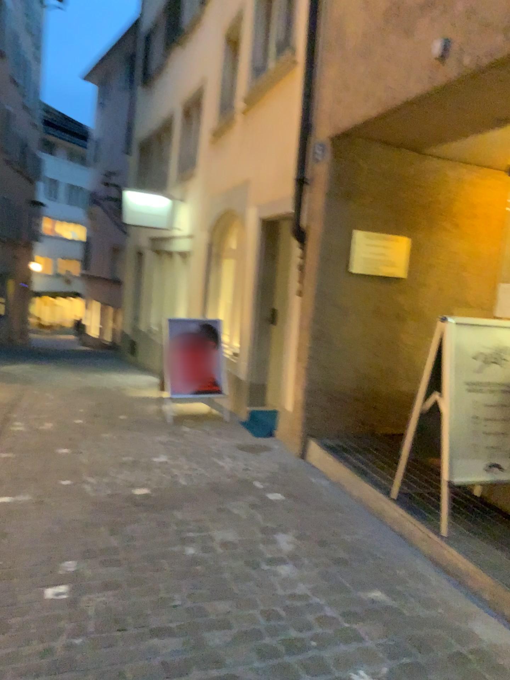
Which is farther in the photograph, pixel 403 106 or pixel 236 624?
pixel 403 106

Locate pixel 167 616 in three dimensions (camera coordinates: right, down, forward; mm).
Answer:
(-351, 1149, 2299)

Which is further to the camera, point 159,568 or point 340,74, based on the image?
point 340,74

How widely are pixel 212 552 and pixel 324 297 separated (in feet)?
7.31

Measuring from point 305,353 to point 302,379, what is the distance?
217 mm

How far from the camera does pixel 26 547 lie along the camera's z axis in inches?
113

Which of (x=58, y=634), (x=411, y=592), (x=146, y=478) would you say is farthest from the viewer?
(x=146, y=478)

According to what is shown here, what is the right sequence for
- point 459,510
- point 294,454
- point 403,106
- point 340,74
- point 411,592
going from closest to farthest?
point 411,592, point 459,510, point 403,106, point 340,74, point 294,454

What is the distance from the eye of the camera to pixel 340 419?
4672mm

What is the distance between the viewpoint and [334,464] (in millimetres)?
4254

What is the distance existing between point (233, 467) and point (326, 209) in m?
2.09

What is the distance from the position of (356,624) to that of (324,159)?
325cm

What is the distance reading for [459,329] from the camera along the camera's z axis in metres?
3.03

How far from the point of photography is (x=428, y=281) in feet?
15.9

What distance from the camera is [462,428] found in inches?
121

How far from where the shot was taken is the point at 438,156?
465 centimetres

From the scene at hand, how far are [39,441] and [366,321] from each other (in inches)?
113

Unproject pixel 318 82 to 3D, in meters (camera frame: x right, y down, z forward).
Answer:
(0.52, -2.01, 4.57)

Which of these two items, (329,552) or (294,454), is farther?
(294,454)

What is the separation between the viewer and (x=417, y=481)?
372 cm

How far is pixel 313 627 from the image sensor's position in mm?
2275

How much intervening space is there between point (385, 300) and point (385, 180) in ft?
3.14

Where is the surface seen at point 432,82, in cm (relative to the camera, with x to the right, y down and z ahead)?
(98, -137, 311)
